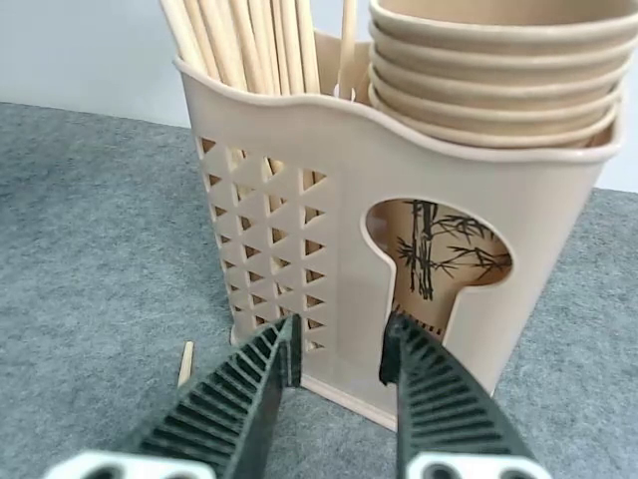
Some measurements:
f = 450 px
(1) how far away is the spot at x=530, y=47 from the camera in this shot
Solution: About 101 millimeters
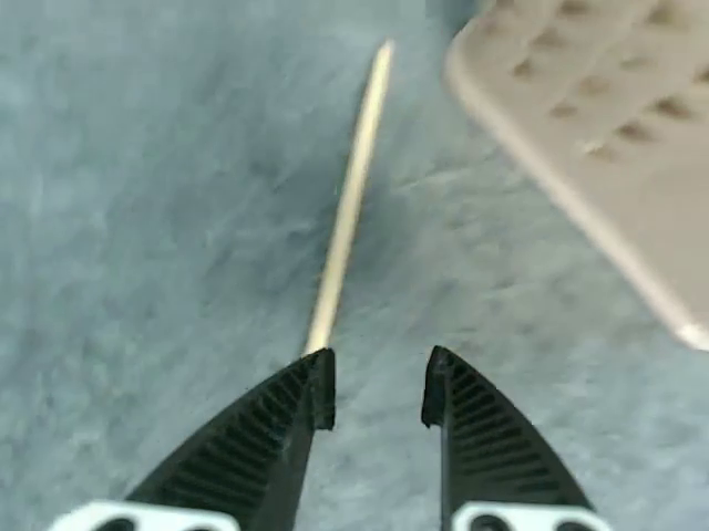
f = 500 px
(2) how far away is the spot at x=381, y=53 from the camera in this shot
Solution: About 176 millimeters
